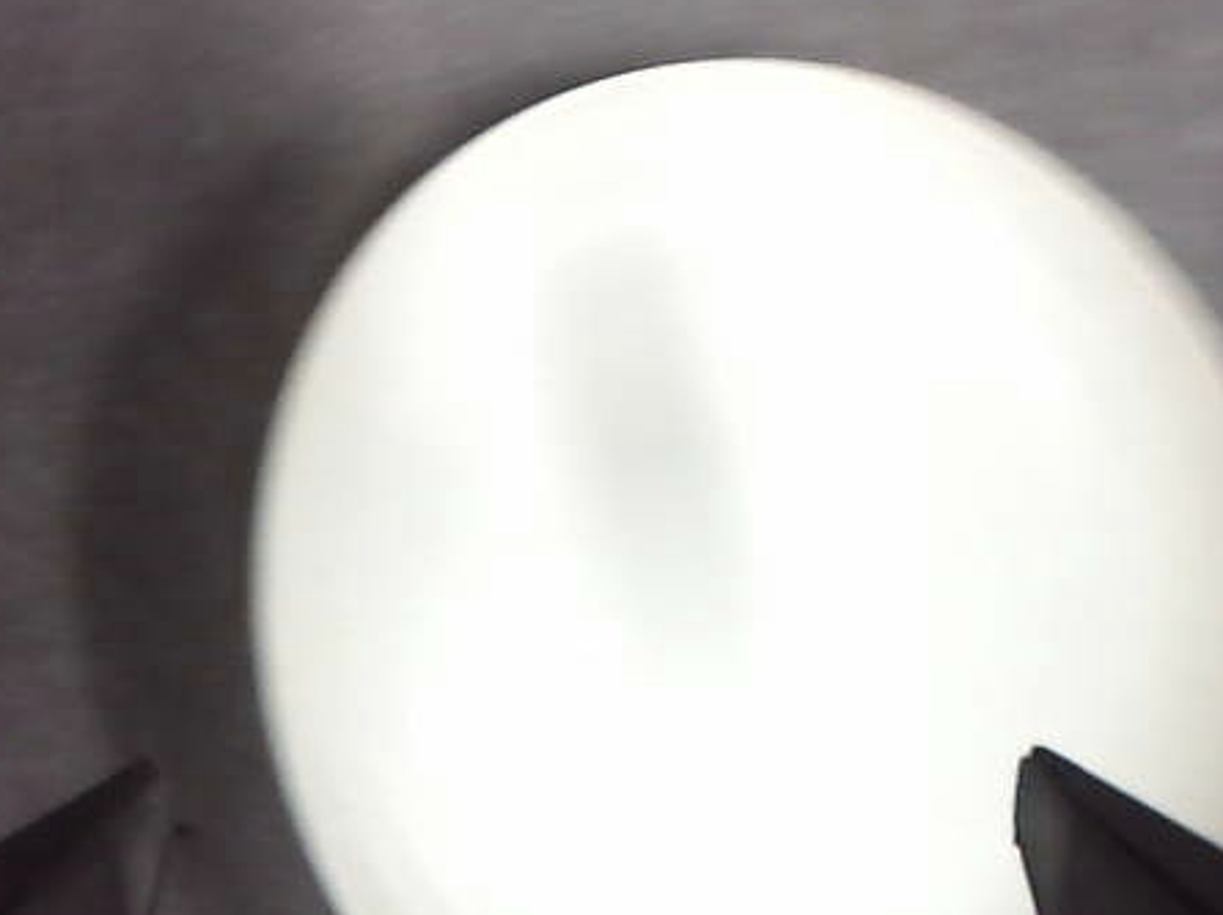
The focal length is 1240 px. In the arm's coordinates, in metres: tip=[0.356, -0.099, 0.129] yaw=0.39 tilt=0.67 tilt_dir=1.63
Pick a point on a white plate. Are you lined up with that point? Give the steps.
White plate: at (762, 460)
Where the gripper would land if lowered vertically: (467, 808)
Gap right in the image ≈ 0.057 m
Gap up in the image ≈ 0.067 m
Image right, in the arm's axes = (cos(yaw), sin(yaw)) = (cos(0.39), sin(0.39)) = (0.925, 0.380)
Image up, in the arm's axes = (-sin(yaw), cos(yaw)) = (-0.380, 0.925)
Move = gap right × image right + gap up × image up = 0.057 × (0.925, 0.380) + 0.067 × (-0.380, 0.925) = (0.027, 0.084) m
New position = tip + move = (0.356, -0.099) + (0.027, 0.084) = (0.383, -0.015) m
Distance to move = √(0.027² + 0.084²) = 0.088 m
Lined up (within 0.02 m)? 0.088 ≥ 0.02, so no
